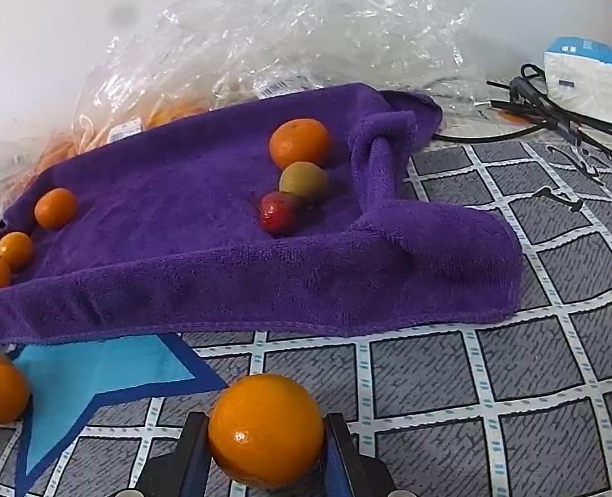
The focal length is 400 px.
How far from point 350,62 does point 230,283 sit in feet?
0.951

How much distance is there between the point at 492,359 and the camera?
133 mm

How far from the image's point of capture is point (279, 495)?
0.109 meters

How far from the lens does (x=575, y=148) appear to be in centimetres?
23.9

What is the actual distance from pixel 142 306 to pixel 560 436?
7.02 inches

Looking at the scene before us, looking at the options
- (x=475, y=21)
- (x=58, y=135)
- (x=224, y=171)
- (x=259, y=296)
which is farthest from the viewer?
(x=58, y=135)

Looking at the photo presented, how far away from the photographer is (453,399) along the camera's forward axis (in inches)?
4.89

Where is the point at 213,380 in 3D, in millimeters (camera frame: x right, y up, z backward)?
(-37, -53, -154)

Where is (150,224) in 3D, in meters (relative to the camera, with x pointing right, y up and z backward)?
(-0.105, 0.019, -0.259)

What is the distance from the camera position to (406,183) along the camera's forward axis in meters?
0.235

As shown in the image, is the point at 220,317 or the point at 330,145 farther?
the point at 330,145

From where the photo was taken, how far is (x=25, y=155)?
1.309 ft

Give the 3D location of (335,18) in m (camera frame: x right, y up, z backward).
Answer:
(0.033, 0.228, -0.347)

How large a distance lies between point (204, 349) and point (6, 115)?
0.579m

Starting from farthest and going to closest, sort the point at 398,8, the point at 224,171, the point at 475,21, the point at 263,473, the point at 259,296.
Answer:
the point at 475,21 > the point at 398,8 > the point at 224,171 > the point at 259,296 > the point at 263,473

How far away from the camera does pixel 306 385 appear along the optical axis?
0.471 ft

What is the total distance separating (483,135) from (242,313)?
22.5 centimetres

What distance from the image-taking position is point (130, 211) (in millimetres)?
284

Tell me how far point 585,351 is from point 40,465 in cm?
23.3

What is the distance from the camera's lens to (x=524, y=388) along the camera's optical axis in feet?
0.394

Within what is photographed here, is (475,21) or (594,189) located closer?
(594,189)

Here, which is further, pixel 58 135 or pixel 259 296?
pixel 58 135

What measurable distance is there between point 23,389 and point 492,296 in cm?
22.2
